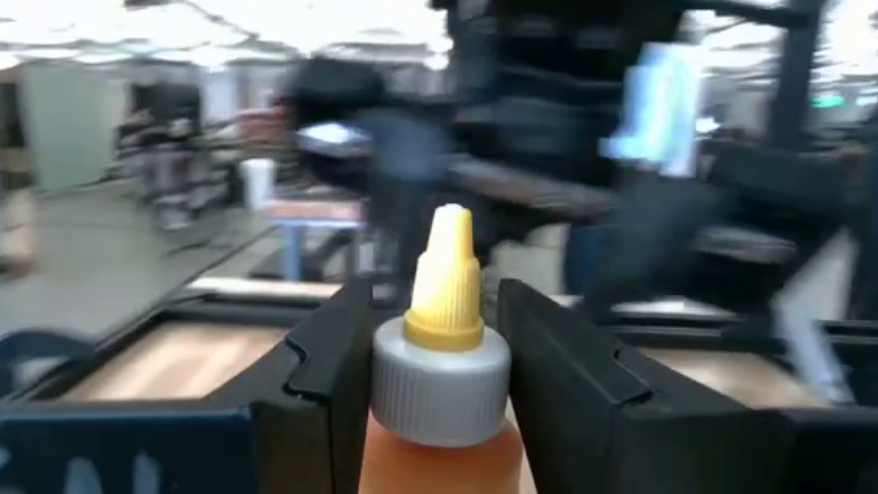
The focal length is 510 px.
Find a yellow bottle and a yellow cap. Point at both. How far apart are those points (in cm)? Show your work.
Yellow bottle: pixel (445, 441), depth ≈ 8.6 cm
Yellow cap: pixel (445, 323), depth ≈ 8.8 cm
Gap in the image plane ≈ 2.0 cm
Depth gap = 8.8 − 8.6 = 0.2 cm
Distance = √(gap in the image plane² + depth gap²) = √(2.0² + 0.2²) = 2.0 cm
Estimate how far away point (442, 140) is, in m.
0.174
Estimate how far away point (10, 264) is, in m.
3.451
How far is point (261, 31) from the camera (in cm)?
460.8
